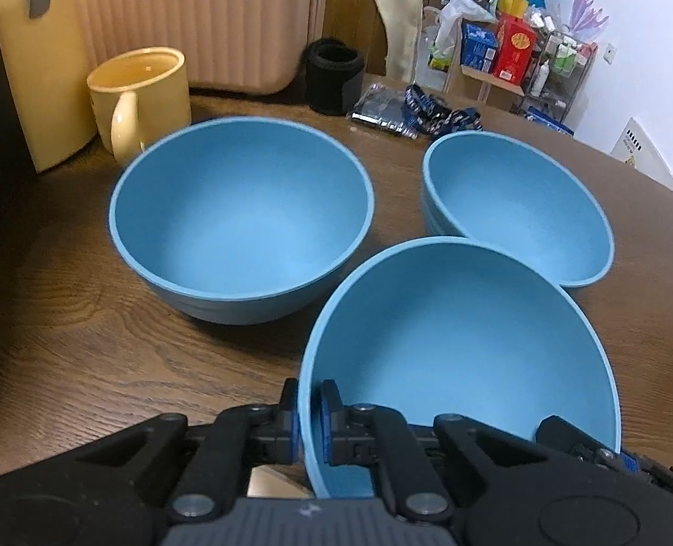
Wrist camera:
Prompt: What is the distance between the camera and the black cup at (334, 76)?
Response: 37.5 centimeters

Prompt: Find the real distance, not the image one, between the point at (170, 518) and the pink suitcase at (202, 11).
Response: 42.9 centimeters

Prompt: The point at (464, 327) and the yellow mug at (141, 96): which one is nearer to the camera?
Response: the point at (464, 327)

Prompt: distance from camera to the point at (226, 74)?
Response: 38.7 centimeters

